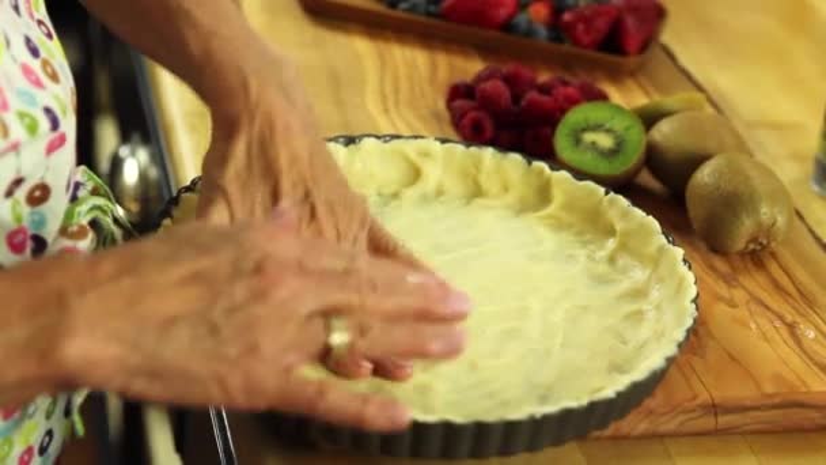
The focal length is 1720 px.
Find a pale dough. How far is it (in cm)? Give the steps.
Position in the image: (525, 278)
Endpoints: (332, 144), (658, 367)
Span in the image = sqrt((658 - 332)^2 + (367 - 144)^2) = 395 px
Real span: about 18.7 cm
Distance = focal length * real span / span in the image = 1720 * 18.7 / 395 = 81.4 cm
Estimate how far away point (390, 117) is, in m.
1.01
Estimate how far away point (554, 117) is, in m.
0.98
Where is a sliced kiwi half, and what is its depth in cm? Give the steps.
Position in the image: (601, 143)
Endpoints: (557, 127), (644, 158)
Span in the image = sqrt((644 - 557)^2 + (158 - 127)^2) = 92 px
Real span: about 5.1 cm
Distance = focal length * real span / span in the image = 1720 * 5.1 / 92 = 95.3 cm
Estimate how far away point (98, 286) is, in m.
0.61
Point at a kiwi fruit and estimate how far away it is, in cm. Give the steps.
Position in the image: (738, 204)
Endpoints: (689, 180), (787, 230)
Span in the image = sqrt((787 - 689)^2 + (230 - 180)^2) = 110 px
Real span: about 5.7 cm
Distance = focal length * real span / span in the image = 1720 * 5.7 / 110 = 89.1 cm
